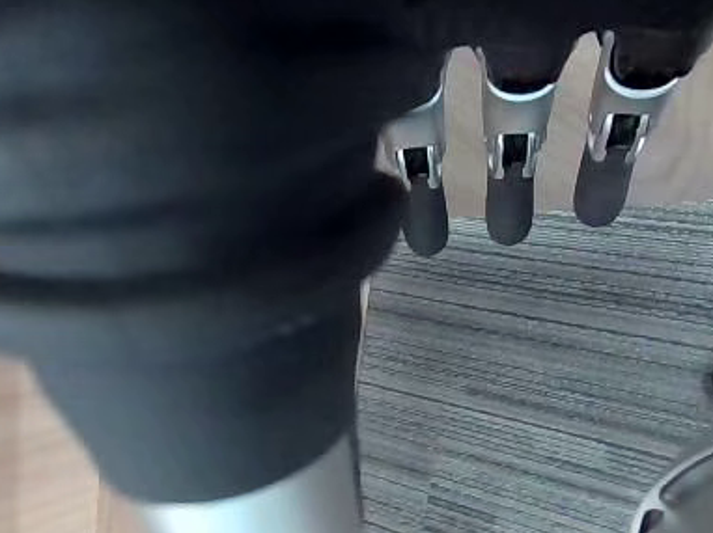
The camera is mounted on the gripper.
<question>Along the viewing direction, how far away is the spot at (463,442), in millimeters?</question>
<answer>631</answer>
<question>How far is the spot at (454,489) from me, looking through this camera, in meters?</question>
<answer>0.634</answer>
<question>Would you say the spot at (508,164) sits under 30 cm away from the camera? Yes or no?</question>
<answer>Yes.</answer>
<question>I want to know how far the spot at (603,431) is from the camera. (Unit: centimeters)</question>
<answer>55.3</answer>
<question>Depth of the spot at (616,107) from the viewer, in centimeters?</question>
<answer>12.1</answer>
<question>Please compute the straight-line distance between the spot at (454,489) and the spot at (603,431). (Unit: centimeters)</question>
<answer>19.0</answer>
